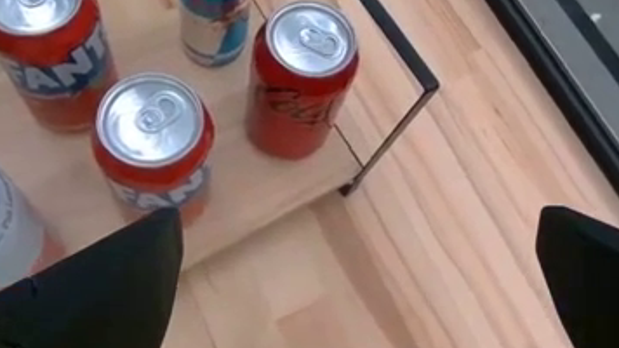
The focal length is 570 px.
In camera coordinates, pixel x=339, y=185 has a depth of 436 mm.
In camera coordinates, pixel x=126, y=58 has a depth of 440 mm.
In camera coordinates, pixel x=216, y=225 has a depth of 406 mm.
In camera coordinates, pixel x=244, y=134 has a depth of 435 mm.
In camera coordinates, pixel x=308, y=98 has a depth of 338 mm.
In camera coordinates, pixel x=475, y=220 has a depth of 495 mm.
